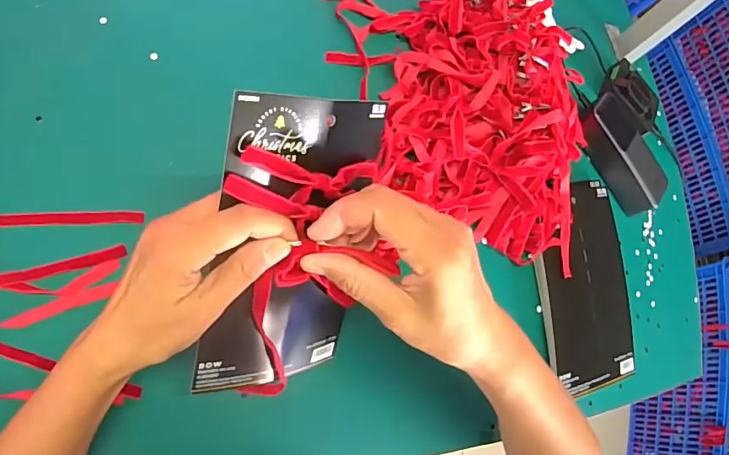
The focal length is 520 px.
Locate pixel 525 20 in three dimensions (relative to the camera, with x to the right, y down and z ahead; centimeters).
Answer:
(17.6, -20.1, 48.1)

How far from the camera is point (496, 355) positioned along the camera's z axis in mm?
303

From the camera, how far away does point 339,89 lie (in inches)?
18.34

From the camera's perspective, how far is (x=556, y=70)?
469 mm

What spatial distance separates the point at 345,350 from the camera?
0.404 metres

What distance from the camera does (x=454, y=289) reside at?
0.270m

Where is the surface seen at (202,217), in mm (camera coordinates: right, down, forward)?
(-88, -5, 272)

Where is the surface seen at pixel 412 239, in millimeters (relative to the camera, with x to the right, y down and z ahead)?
(24, 6, 261)

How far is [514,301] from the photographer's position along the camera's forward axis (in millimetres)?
476

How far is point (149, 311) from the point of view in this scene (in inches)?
10.21

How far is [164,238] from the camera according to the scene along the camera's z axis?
0.864 feet

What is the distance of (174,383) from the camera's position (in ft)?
1.158
